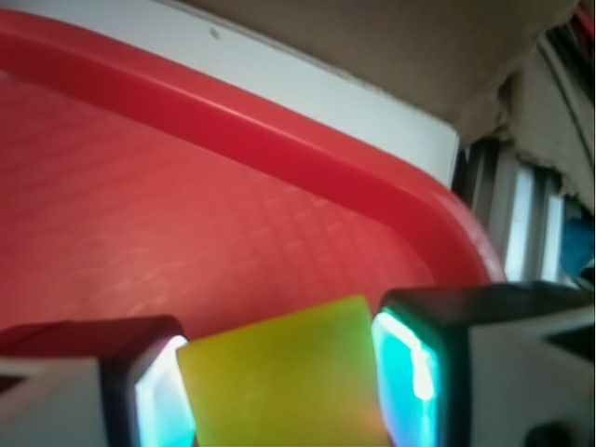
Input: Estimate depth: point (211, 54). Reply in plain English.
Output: Measured from the camera, point (211, 54) is 4.8 inches away.
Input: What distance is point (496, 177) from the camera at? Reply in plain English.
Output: In this image, the depth of point (496, 177) is roughly 4.9 inches.
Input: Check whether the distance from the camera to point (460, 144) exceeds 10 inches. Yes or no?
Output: No.
